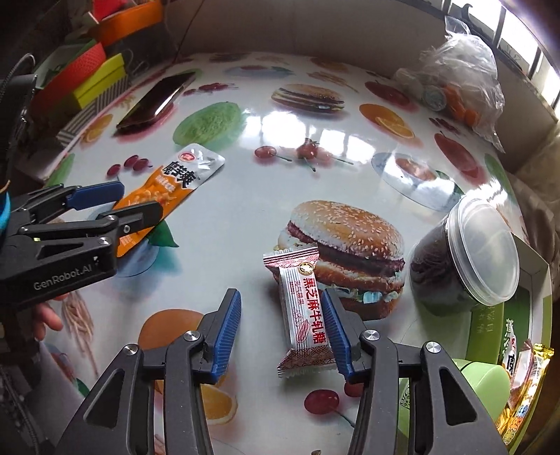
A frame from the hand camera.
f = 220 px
1. depth from camera for the surface at x=108, y=174
[millimeters] Leave out the unit.
178
2. Estimate how far from the lens the surface at x=431, y=187 is. [millimeters] Leave out the unit.
172
3. How far are the surface at x=180, y=312 and the surface at x=265, y=385 from each other (millimeters)? Leave out the unit.
70
4. What distance separates the surface at x=225, y=380 from the camera (millimeters)? Leave out the unit.
105
